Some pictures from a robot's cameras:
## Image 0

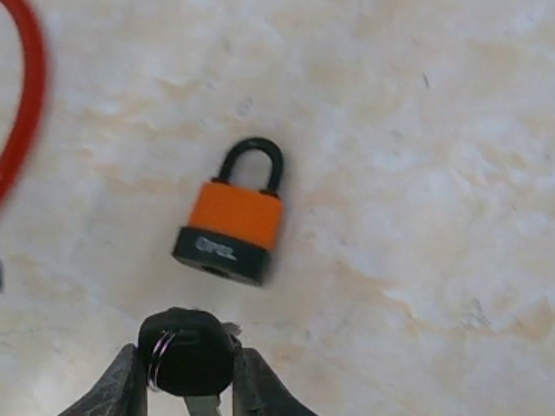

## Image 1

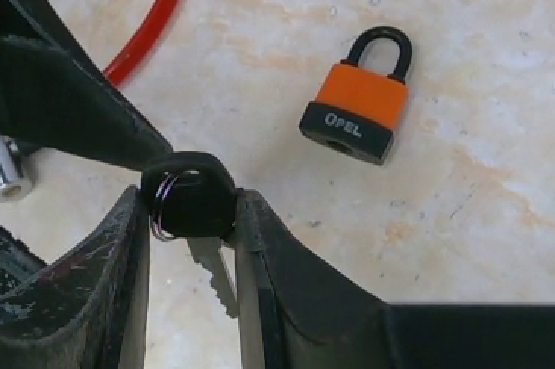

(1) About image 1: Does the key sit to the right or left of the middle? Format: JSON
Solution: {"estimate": "left"}
